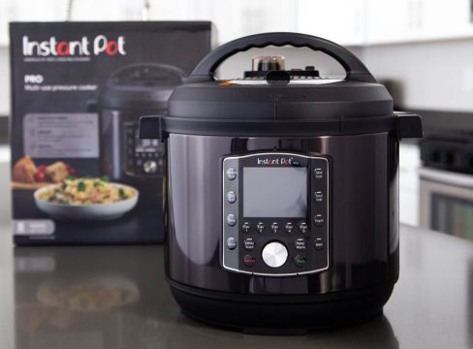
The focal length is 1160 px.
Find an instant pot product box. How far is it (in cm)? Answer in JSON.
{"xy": [93, 126], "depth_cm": 187.4}
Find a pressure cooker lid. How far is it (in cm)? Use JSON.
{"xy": [276, 95], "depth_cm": 133.7}
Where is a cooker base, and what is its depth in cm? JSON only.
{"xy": [281, 309], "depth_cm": 136.7}
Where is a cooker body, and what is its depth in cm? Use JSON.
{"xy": [347, 213], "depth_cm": 136.8}
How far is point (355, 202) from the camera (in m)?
1.371
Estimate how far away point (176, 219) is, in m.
1.414
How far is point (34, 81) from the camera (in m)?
1.870
